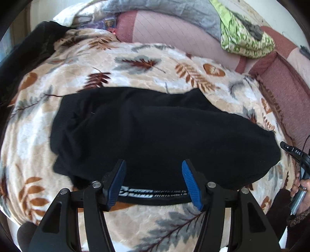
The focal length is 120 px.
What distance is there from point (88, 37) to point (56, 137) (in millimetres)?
487

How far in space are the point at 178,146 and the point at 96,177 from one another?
0.125m

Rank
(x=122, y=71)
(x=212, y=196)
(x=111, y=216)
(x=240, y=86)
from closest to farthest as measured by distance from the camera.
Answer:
(x=212, y=196), (x=111, y=216), (x=122, y=71), (x=240, y=86)

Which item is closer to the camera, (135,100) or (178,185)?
(178,185)

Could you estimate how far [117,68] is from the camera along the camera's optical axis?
0.923 feet

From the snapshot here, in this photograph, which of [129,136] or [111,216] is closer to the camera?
[111,216]

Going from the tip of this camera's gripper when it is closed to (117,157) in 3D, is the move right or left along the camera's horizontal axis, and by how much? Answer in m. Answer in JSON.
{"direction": "left", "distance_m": 0.049}

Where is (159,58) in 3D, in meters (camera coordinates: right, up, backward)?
(0.019, 0.246, -0.358)

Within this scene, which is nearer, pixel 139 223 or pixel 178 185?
pixel 139 223

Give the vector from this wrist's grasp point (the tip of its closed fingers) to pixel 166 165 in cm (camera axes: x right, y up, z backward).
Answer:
(1.8, -1.6, -3.3)

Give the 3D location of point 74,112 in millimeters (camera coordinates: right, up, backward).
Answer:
(-121, 26, -150)

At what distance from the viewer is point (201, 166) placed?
0.548 feet

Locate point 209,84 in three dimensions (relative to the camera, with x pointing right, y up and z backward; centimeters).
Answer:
(17.5, 14.3, -33.0)

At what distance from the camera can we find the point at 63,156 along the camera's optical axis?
0.402ft

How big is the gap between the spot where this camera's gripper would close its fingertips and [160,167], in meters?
0.036

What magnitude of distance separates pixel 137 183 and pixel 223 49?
678mm

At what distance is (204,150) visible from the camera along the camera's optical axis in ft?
0.591

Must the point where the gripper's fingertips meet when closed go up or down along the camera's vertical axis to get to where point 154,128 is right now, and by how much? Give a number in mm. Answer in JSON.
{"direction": "up", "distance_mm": 36}

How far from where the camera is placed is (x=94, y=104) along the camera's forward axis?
0.557ft

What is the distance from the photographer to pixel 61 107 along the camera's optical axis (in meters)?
0.148

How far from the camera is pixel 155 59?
34.6cm

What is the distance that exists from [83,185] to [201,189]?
0.448 feet

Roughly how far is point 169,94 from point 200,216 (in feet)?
0.762

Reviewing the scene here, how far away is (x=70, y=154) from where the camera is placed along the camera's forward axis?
4.98 inches

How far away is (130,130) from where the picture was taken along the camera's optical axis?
17.8 centimetres

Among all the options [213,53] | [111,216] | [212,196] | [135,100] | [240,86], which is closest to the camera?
[212,196]

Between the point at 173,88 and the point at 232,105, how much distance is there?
0.197 m
